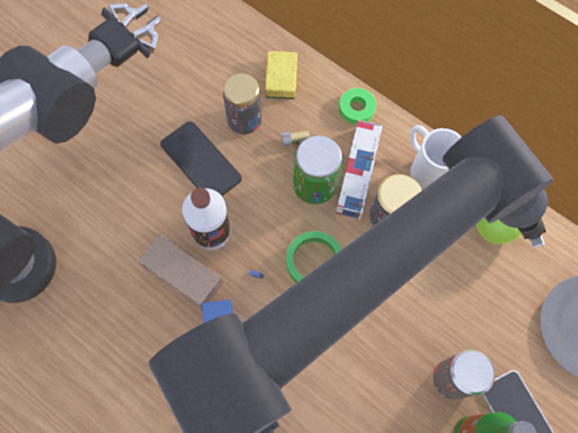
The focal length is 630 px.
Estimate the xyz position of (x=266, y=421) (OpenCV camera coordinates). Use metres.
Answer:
(-0.017, 0.158, 0.482)

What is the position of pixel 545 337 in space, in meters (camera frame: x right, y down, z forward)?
(0.429, 0.204, 1.053)

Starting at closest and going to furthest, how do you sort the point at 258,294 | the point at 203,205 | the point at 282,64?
1. the point at 203,205
2. the point at 258,294
3. the point at 282,64

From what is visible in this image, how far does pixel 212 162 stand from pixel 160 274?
237 mm

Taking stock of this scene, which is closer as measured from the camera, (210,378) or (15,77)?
(210,378)

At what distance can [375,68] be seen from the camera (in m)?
1.620

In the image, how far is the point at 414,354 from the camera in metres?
1.055

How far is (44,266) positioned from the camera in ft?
3.477

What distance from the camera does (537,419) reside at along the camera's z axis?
1016mm

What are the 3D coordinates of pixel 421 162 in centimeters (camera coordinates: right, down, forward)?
(23.0, -9.3, 109.1)

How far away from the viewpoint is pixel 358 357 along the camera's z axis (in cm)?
105.2

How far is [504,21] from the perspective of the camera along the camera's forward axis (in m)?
1.208

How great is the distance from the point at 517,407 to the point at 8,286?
2.831ft

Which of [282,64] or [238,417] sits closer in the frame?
[238,417]

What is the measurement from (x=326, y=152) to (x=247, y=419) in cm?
62.4

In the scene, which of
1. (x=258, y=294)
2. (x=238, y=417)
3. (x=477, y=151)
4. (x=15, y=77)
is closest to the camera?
(x=238, y=417)

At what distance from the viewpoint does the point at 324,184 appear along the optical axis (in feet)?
3.450

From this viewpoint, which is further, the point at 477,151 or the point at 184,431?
the point at 477,151

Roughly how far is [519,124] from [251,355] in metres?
1.110

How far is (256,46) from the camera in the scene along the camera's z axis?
4.117 feet

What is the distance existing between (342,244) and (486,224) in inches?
9.79

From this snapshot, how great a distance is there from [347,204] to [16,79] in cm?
56.1

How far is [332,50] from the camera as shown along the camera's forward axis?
1685 millimetres
